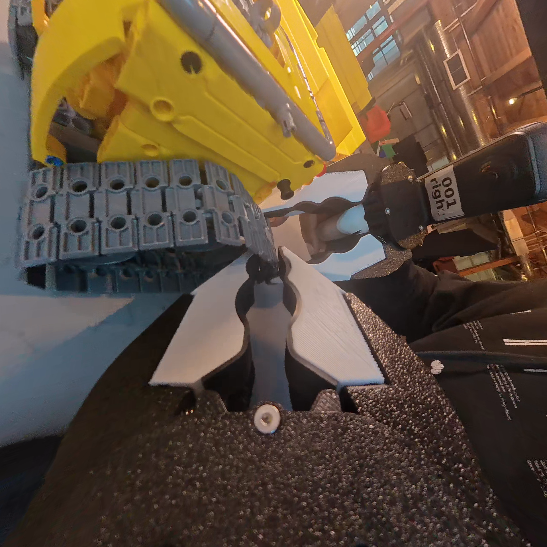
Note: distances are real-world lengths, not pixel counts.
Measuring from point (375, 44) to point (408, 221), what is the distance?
6.01 metres

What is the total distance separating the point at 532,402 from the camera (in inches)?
7.52

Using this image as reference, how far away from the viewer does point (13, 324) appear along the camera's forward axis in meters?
0.09

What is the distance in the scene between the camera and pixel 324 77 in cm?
42.0

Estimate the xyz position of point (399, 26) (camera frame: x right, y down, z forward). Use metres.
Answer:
(2.237, -4.391, 4.082)

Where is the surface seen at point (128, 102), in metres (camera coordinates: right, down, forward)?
(-0.046, -0.054, 0.073)

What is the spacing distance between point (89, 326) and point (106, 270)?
0.090 ft

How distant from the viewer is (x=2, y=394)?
8.3 centimetres

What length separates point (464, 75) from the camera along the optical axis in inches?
170.50

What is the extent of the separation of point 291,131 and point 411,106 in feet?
20.91

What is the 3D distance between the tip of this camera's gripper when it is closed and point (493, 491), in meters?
0.24

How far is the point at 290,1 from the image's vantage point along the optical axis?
402mm

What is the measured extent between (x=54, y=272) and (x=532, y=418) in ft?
1.09

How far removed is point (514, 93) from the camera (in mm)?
3920

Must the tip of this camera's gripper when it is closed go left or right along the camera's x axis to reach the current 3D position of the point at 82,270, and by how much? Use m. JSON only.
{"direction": "left", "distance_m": 0.088}

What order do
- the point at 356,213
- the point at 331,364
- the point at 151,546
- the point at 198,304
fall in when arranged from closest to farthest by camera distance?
1. the point at 151,546
2. the point at 331,364
3. the point at 198,304
4. the point at 356,213

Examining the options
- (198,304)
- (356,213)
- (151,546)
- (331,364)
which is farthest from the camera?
(356,213)

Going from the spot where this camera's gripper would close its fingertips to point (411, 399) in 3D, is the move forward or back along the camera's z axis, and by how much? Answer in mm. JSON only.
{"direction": "back", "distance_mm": 93}

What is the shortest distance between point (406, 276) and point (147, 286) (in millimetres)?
357

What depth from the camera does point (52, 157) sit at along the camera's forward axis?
0.271 ft

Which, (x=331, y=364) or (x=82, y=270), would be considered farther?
(x=82, y=270)

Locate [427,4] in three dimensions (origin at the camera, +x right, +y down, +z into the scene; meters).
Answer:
(2.684, -4.681, 3.993)

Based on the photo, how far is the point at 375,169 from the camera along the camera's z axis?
18.8 centimetres

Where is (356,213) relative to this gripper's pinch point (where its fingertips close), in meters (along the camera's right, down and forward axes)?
(0.072, -0.037, 0.047)

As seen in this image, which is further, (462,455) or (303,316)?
(303,316)

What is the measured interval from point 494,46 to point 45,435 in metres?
6.56

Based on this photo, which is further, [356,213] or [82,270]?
[356,213]
